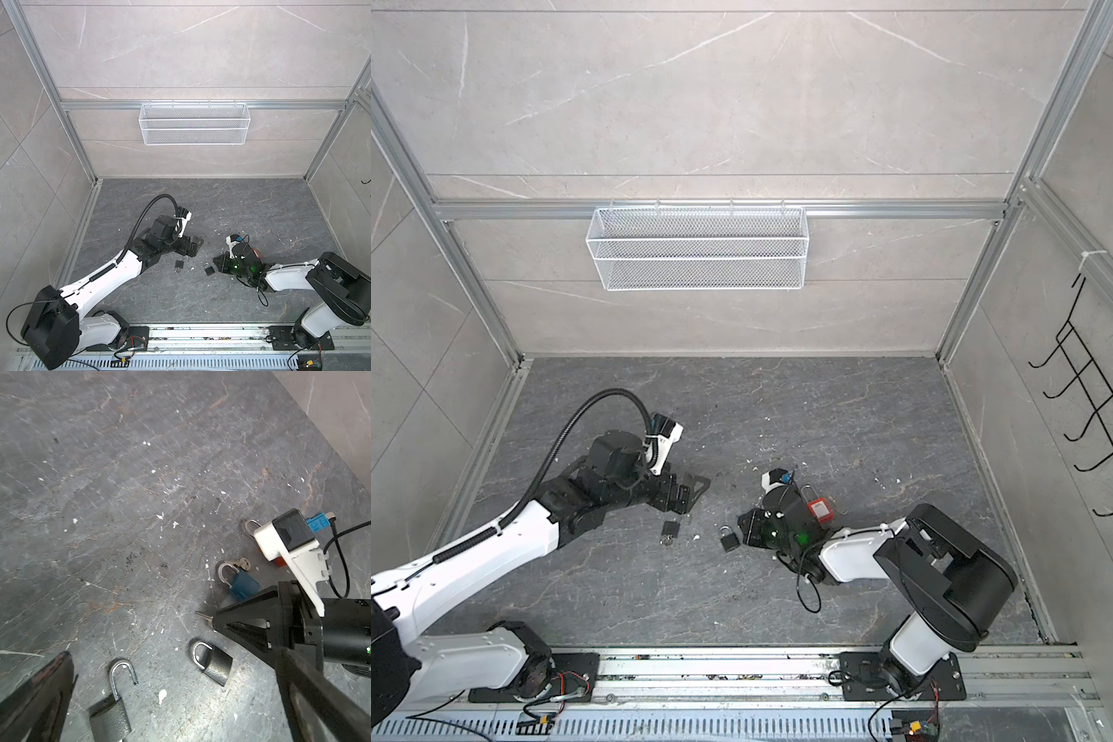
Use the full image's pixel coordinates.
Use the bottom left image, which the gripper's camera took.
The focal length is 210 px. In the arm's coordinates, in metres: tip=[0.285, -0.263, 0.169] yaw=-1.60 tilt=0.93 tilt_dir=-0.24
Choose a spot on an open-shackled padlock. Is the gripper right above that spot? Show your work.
Open-shackled padlock: pixel (110, 713)
Going straight down, the gripper lands at: (135, 658)
Gap right in the picture ≈ -0.022 m
Gap up in the picture ≈ -0.044 m
Picture right, in the arm's axes = (cos(yaw), sin(yaw)) = (cos(-1.60), sin(-1.60)) = (-0.029, -1.000)
Picture up, in the arm's axes = (-sin(yaw), cos(yaw)) = (1.000, -0.029)
Move = gap right × picture right + gap up × picture up = -0.022 × (-0.029, -1.000) + (-0.044) × (1.000, -0.029) = (-0.043, 0.023) m
Goal = tip + move = (0.285, -0.263) + (-0.043, 0.023) = (0.242, -0.240) m
Distance to move = √((-0.043)² + 0.023²) = 0.049 m
Lined up (within 0.02 m)? 0.049 ≥ 0.02, so no
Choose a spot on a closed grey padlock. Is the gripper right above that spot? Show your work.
Closed grey padlock: pixel (215, 666)
Going straight down, the gripper lands at: (135, 658)
Gap right in the picture ≈ 0.089 m
Gap up in the picture ≈ -0.009 m
Picture right, in the arm's axes = (cos(yaw), sin(yaw)) = (cos(-1.60), sin(-1.60)) = (-0.029, -1.000)
Picture up, in the arm's axes = (-sin(yaw), cos(yaw)) = (1.000, -0.029)
Move = gap right × picture right + gap up × picture up = 0.089 × (-0.029, -1.000) + (-0.009) × (1.000, -0.029) = (-0.012, -0.089) m
Goal = tip + move = (0.285, -0.263) + (-0.012, -0.089) = (0.273, -0.352) m
Distance to move = √((-0.012)² + (-0.089)²) = 0.090 m
Lined up (within 0.02 m)? 0.090 ≥ 0.02, so no
